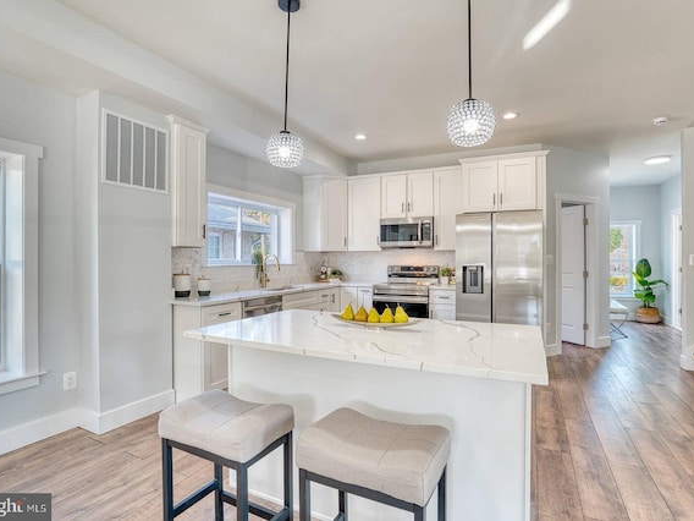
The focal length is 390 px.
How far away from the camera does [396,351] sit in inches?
60.1

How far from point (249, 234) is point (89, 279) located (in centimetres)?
212

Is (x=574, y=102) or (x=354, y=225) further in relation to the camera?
(x=354, y=225)

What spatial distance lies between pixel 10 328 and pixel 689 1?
4536 mm

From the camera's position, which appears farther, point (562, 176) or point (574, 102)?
point (562, 176)

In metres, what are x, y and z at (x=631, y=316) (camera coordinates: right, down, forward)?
(5.39, 1.05, 7.32)

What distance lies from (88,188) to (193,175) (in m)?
0.83

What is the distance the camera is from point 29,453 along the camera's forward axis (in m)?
2.53

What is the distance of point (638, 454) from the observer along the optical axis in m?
2.45

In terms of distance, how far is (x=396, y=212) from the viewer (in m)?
5.16

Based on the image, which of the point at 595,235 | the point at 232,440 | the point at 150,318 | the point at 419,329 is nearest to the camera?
the point at 232,440

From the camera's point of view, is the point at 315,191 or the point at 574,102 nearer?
the point at 574,102

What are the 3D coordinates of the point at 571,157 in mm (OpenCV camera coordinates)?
(2878, -1324, 4970)

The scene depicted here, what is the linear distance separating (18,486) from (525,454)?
2.61 meters

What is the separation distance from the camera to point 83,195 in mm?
2828

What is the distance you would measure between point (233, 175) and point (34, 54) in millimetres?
2152

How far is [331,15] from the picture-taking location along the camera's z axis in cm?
231

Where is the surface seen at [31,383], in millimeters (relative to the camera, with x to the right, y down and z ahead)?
(-2065, 804, 2639)

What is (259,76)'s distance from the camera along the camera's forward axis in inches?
121

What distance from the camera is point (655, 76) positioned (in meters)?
3.00

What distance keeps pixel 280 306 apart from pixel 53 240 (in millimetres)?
1992

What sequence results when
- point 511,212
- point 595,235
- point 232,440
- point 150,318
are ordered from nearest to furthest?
point 232,440
point 150,318
point 511,212
point 595,235

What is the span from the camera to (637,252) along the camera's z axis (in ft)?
24.1
